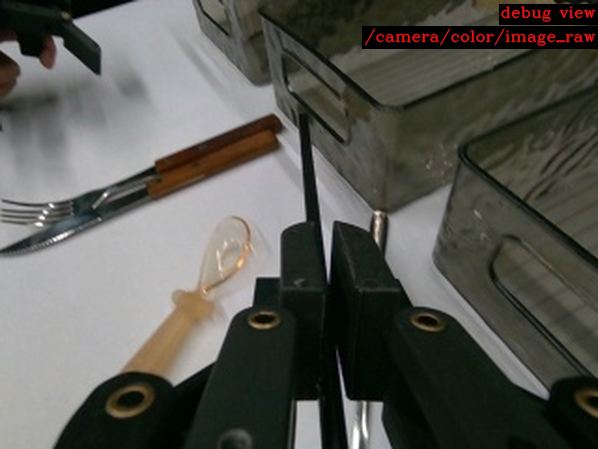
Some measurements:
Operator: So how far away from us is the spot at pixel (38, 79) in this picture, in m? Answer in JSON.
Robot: {"result_m": 0.420}
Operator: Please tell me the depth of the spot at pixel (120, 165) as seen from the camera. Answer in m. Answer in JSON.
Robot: {"result_m": 0.309}
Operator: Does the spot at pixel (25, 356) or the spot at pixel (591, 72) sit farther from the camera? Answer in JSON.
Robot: {"result": "spot at pixel (591, 72)"}
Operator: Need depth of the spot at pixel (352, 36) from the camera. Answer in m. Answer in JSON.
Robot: {"result_m": 0.332}
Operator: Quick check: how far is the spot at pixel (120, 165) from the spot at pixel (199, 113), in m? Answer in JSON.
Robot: {"result_m": 0.080}
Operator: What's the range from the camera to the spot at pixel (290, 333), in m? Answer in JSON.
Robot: {"result_m": 0.065}
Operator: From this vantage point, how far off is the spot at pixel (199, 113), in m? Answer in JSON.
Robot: {"result_m": 0.343}
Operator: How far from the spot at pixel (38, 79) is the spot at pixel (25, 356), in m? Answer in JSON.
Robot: {"result_m": 0.334}
